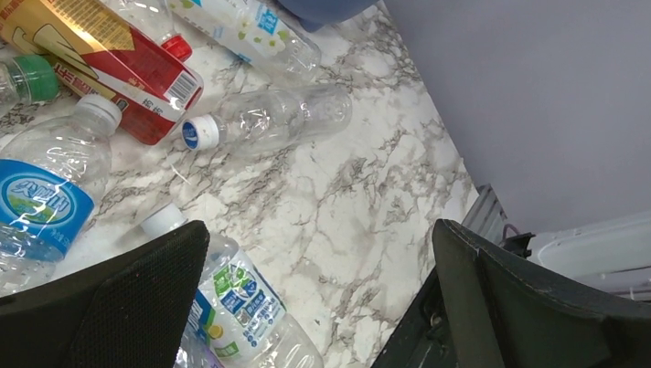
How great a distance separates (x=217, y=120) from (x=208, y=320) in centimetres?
17.5

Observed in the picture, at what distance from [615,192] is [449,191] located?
313mm

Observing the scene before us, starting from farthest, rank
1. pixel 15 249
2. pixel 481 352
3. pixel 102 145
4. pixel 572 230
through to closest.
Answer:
pixel 572 230 → pixel 102 145 → pixel 15 249 → pixel 481 352

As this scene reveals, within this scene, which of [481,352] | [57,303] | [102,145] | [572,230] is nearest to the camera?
[57,303]

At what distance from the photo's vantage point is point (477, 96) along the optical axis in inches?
30.85

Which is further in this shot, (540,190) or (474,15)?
(540,190)

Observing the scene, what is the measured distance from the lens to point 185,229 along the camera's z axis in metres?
0.131

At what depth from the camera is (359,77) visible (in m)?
0.636

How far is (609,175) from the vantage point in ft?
2.347

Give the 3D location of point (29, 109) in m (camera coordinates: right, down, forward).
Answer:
(-0.225, -0.057, 0.306)

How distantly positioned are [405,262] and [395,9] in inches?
20.46

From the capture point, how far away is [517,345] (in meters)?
0.084

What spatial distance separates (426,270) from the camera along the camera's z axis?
24.08 inches

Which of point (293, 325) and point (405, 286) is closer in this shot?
point (293, 325)

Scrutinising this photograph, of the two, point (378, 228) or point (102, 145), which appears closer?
point (102, 145)

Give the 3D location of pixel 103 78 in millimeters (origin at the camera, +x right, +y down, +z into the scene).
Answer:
(-164, -79, 296)

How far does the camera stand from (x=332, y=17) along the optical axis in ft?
1.797

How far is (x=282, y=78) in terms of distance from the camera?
475 mm

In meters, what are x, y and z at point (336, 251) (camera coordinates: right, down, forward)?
(0.013, 0.083, 0.488)

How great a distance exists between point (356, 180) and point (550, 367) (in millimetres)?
483

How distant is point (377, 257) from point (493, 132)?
1.412 feet

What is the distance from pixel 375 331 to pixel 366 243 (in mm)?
111

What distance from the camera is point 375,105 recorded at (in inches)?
25.39
